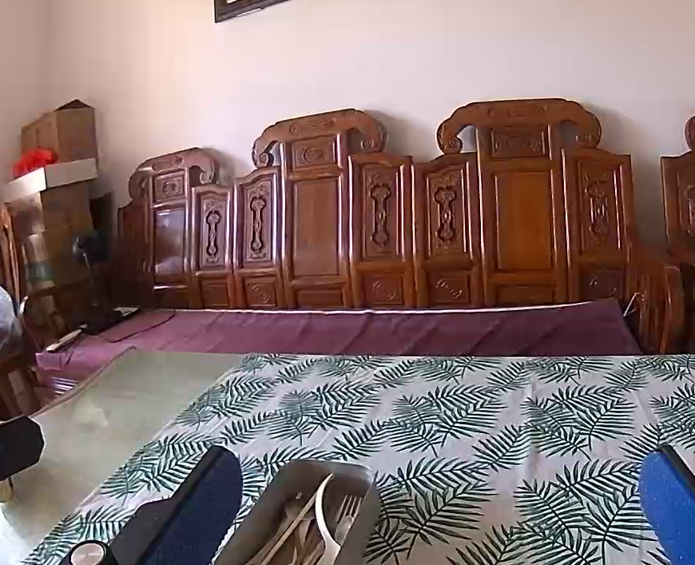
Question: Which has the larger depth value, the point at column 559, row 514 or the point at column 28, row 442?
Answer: point at column 559, row 514

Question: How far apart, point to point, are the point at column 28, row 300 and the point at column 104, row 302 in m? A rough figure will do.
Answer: 0.4

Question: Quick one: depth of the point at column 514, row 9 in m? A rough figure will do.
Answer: 1.4

